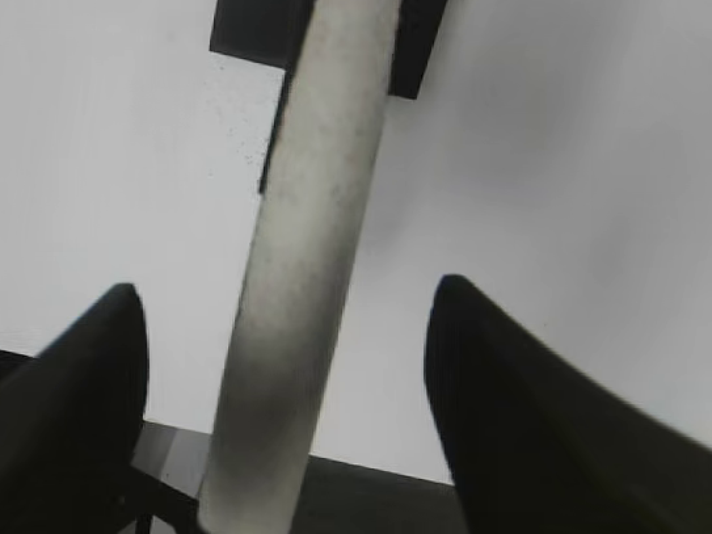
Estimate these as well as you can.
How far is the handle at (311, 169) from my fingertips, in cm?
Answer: Around 3.7 cm
